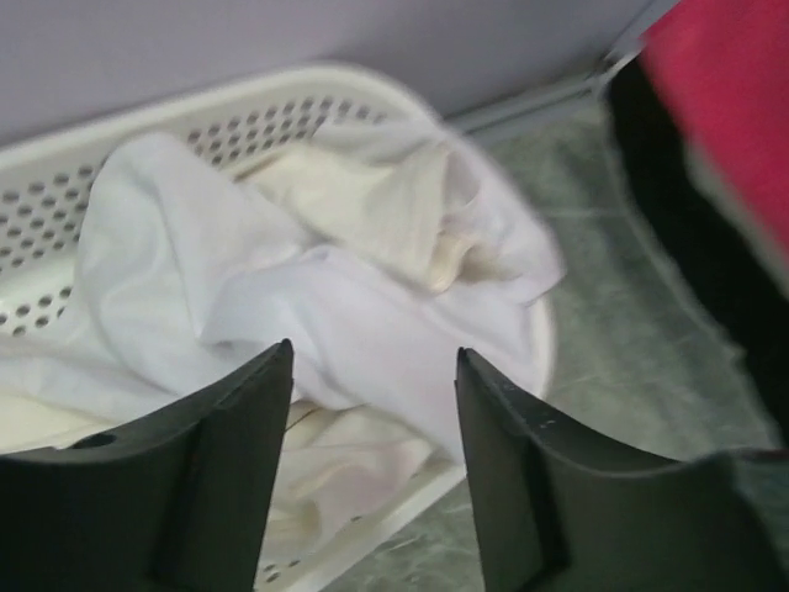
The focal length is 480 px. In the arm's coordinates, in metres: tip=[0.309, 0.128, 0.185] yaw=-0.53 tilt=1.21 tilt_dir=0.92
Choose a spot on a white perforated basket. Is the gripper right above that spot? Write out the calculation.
White perforated basket: at (234, 122)
Where the gripper would land: (321, 390)
Gap right in the picture ≈ -0.057 m
Gap up in the picture ≈ 0.150 m
Picture right, in the arm's axes = (cos(yaw), sin(yaw)) = (cos(-0.53), sin(-0.53)) = (0.863, -0.506)
Picture up, in the arm's axes = (-sin(yaw), cos(yaw)) = (0.506, 0.863)
Move = gap right × picture right + gap up × picture up = -0.057 × (0.863, -0.506) + 0.150 × (0.506, 0.863) = (0.027, 0.158) m
Goal = tip + move = (0.309, 0.128) + (0.027, 0.158) = (0.336, 0.286) m
Distance to move = √(0.027² + 0.158²) = 0.160 m
Lined up (within 0.02 m)? 0.160 ≥ 0.02, so no
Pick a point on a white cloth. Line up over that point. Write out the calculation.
White cloth: at (199, 271)
Where the gripper would land: (321, 390)
Gap right in the picture ≈ -0.065 m
Gap up in the picture ≈ 0.061 m
Picture right, in the arm's axes = (cos(yaw), sin(yaw)) = (cos(-0.53), sin(-0.53)) = (0.863, -0.506)
Picture up, in the arm's axes = (-sin(yaw), cos(yaw)) = (0.506, 0.863)
Move = gap right × picture right + gap up × picture up = -0.065 × (0.863, -0.506) + 0.061 × (0.506, 0.863) = (-0.025, 0.086) m
Goal = tip + move = (0.309, 0.128) + (-0.025, 0.086) = (0.284, 0.214) m
Distance to move = √((-0.025)² + 0.086²) = 0.090 m
Lined up before moving (within 0.02 m)? 0.090 ≥ 0.02, so no
